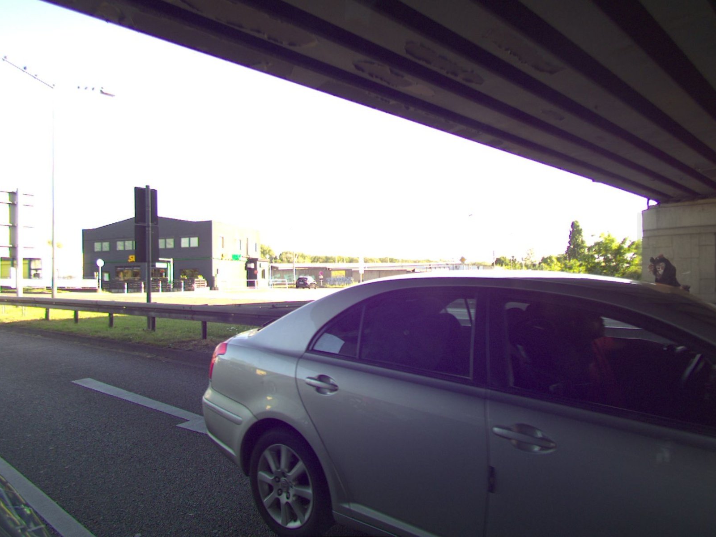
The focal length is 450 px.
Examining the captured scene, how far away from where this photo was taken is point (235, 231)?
5211 centimetres

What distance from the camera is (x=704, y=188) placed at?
752 inches

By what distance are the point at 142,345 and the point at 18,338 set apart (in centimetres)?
521

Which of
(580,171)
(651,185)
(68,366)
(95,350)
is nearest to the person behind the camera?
(68,366)

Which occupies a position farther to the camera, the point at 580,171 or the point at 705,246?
the point at 705,246

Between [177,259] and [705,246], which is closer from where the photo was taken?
[705,246]

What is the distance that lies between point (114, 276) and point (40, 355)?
4785 cm

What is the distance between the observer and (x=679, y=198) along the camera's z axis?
2113 centimetres

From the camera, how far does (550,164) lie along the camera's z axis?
575 inches

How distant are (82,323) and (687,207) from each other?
81.6 ft

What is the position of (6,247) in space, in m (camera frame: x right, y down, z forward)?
(-16.31, -0.96, 20.53)

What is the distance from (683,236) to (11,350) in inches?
990

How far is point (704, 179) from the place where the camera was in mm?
19377

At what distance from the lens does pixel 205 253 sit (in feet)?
157

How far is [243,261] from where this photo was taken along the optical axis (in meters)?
54.0

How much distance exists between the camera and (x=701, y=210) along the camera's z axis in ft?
66.5

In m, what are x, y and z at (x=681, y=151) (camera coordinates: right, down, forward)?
(9.69, -3.43, 13.48)

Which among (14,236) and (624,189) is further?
(14,236)

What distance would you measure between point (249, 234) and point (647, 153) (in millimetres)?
47142

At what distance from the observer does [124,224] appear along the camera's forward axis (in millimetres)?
50992

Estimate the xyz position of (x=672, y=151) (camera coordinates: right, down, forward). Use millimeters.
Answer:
(9457, -3405, 13518)

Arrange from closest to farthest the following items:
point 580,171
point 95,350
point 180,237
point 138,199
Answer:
point 95,350
point 138,199
point 580,171
point 180,237

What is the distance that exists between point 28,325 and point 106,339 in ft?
16.5
